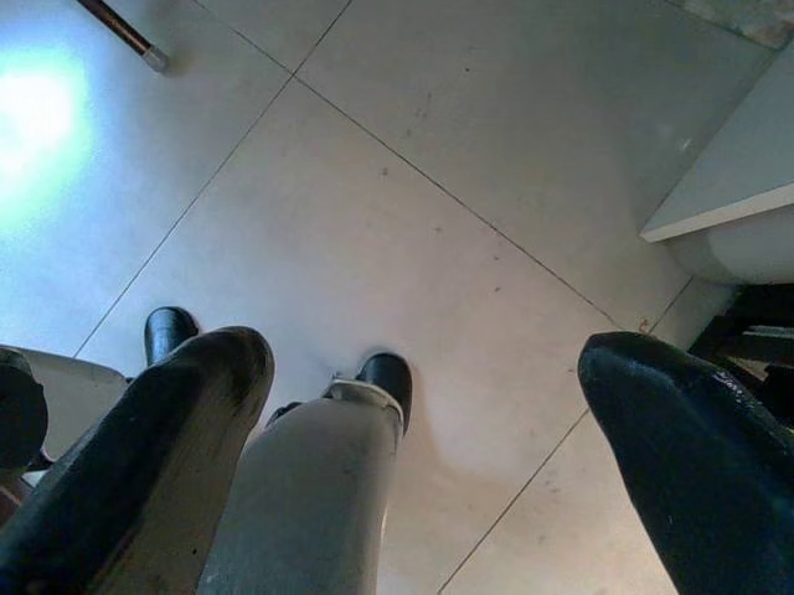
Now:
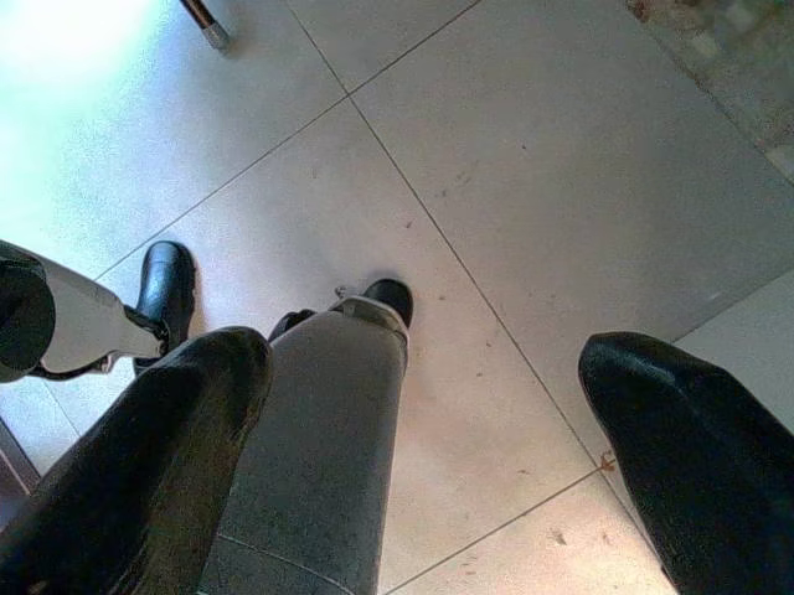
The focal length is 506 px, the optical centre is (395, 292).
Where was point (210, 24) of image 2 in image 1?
[147, 48]
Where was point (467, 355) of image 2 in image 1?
[479, 275]
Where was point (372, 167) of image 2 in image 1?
[335, 132]
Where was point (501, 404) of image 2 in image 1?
[528, 312]
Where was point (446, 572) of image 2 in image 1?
[531, 498]
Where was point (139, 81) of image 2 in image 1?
[94, 123]
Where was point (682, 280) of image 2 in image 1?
[652, 141]
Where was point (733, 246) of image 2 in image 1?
[685, 96]
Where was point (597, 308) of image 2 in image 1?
[584, 192]
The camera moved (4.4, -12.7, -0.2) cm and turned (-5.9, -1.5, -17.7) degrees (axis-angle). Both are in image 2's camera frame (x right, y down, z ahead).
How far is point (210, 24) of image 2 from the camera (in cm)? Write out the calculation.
Match in image 1: (147, 48)
Lens distortion: small
Corrected for the turn = (147, 48) rotated by (5.9, 1.5, 17.7) degrees = (246, -83)
Parallax in y = -83 − 24 = -107 px
Pixels from centre = -83 − 292 = -375 px
Depth = (focal length × move down − pixels from centre × move ahead) / parallax = (506 × (-12.7) − (-375) × (-0.2)) / (-107) = (-6426.2 − 75) / (-107) = -6501.2 / (-107) = 60.8 cm
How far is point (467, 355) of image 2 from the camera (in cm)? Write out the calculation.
Match in image 1: (479, 275)
Lens distortion: small
Corrected for the turn = (479, 275) rotated by (5.9, 1.5, 17.7) degrees = (502, 252)
Parallax in y = 252 − 355 = -103 px
Pixels from centre = 252 − 292 = -40 px
Depth = (focal length × move down − pixels from centre × move ahead) / parallax = (506 × (-12.7) − (-40) × (-0.2)) / (-103) = (-6426.2 − 8) / (-103) = -6434.2 / (-103) = 62.5 cm
